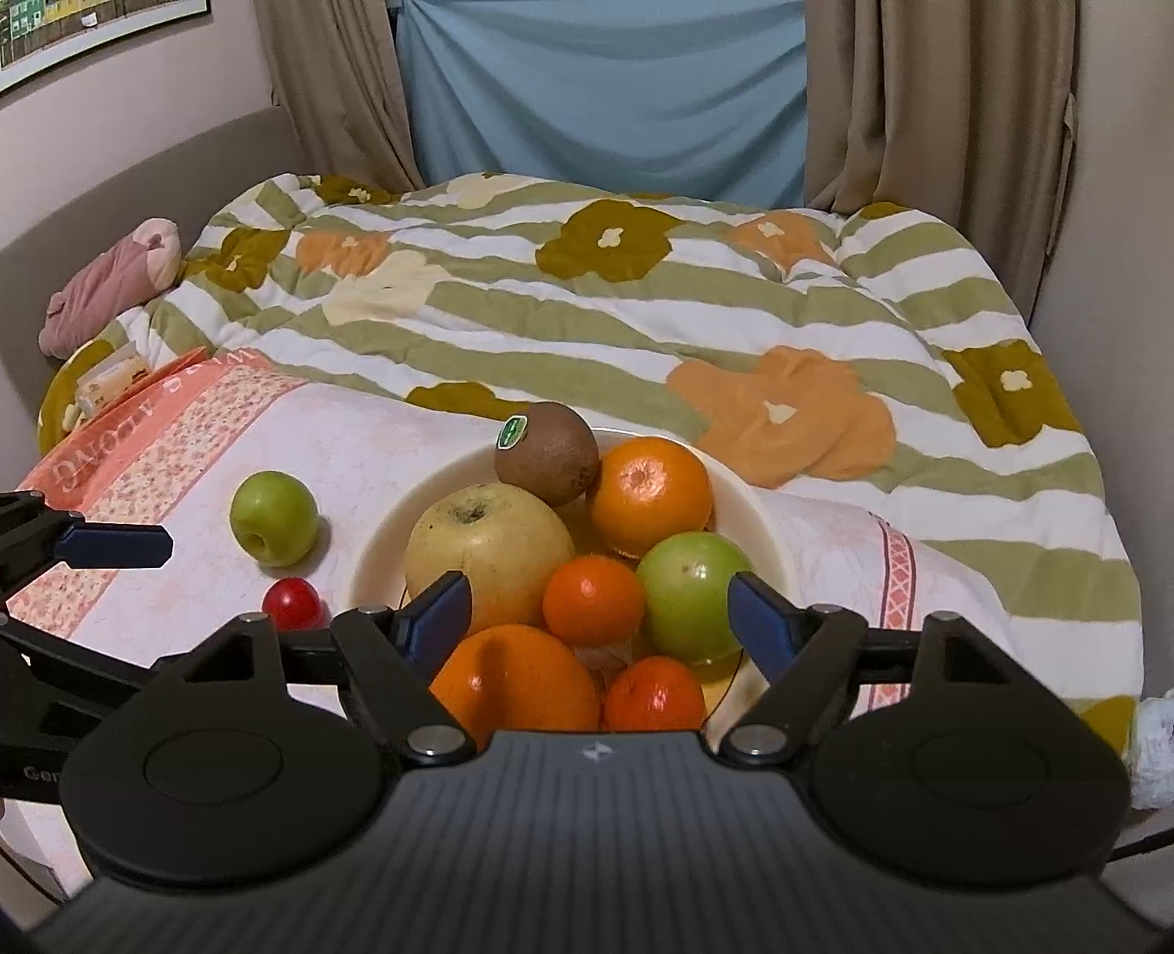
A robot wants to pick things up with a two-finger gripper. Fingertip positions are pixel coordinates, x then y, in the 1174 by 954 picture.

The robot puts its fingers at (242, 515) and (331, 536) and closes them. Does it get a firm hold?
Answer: Yes

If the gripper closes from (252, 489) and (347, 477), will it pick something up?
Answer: No

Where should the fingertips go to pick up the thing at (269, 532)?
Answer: [[233, 567], [329, 492]]

